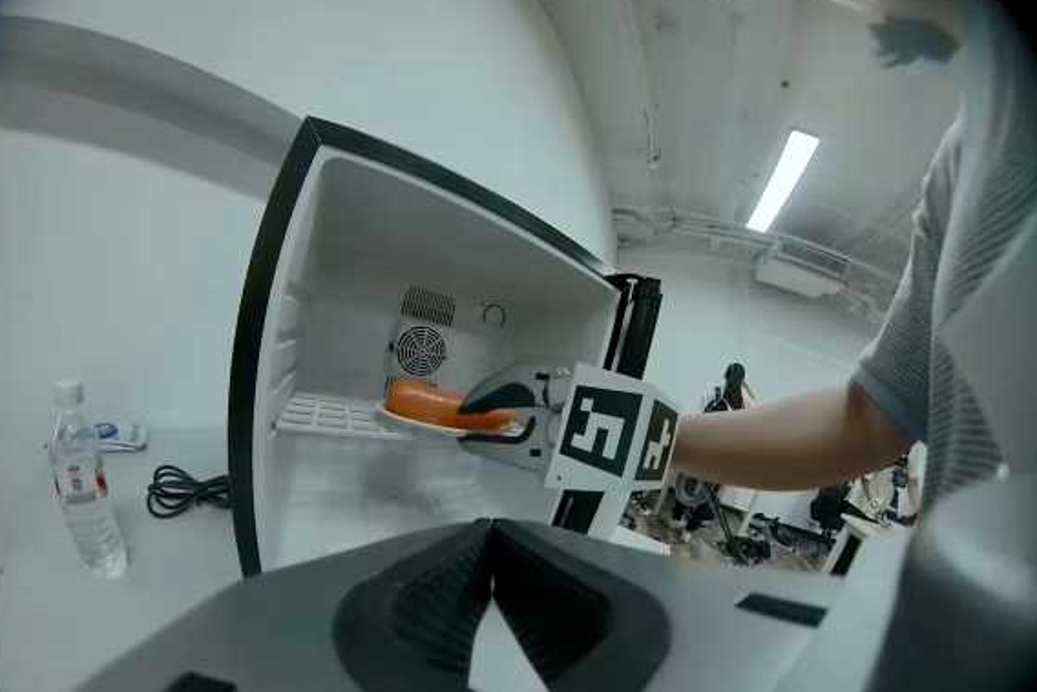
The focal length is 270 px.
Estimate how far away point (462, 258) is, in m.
0.345
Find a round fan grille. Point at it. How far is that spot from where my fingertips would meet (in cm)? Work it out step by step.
Where the fingertips would meet: at (505, 507), depth ~ 11.0 cm
Round fan grille: at (418, 347), depth ~ 43.5 cm
Forward = object depth - fingertip depth = 43.5 - 11.0 = 32.5 cm
Right of the fingertips ~ -11.7 cm
Down from the fingertips ~ -10.8 cm
Straight-line distance = sqrt(forward**2 + right**2 + down**2) = sqrt(32.5**2 + (-11.7)**2 + (-10.8)**2) = 36.2 cm
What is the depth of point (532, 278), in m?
0.367
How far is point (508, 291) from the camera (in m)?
0.445
